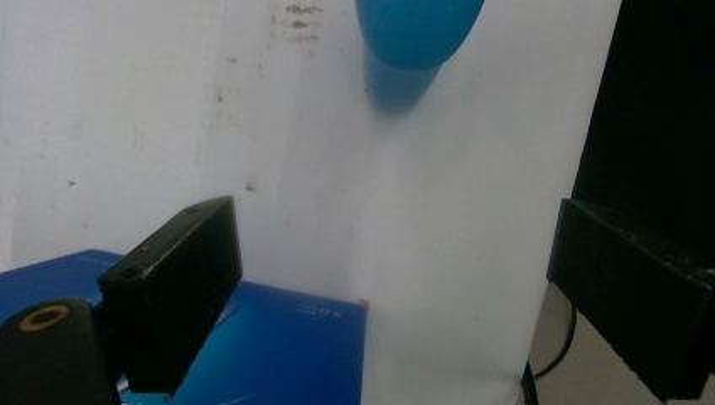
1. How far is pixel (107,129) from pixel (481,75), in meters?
0.31 m
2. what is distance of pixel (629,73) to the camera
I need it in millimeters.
375 mm
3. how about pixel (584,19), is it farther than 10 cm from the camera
Yes
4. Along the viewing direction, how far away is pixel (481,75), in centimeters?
29 cm
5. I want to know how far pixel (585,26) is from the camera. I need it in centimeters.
28 cm
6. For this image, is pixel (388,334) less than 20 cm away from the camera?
No
